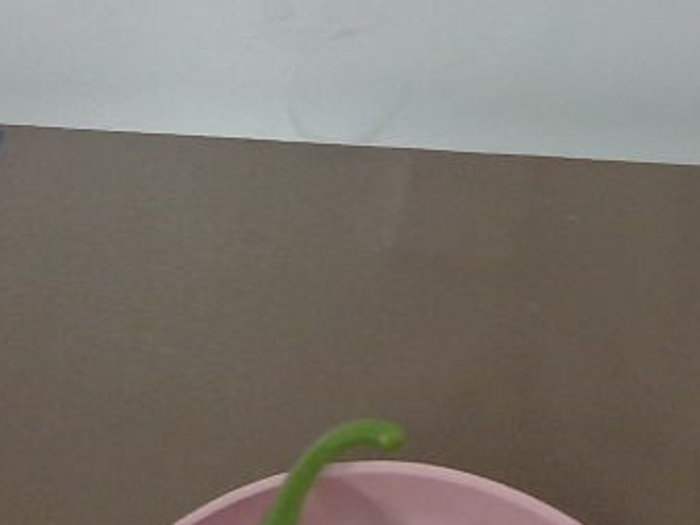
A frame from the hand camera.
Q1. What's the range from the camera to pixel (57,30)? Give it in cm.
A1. about 52 cm

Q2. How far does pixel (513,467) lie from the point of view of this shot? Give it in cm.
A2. about 26 cm

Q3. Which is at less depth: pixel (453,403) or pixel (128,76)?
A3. pixel (453,403)

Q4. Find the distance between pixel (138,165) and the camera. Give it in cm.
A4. about 34 cm

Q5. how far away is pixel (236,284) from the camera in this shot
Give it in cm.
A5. about 31 cm

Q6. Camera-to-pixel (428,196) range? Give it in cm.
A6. about 30 cm

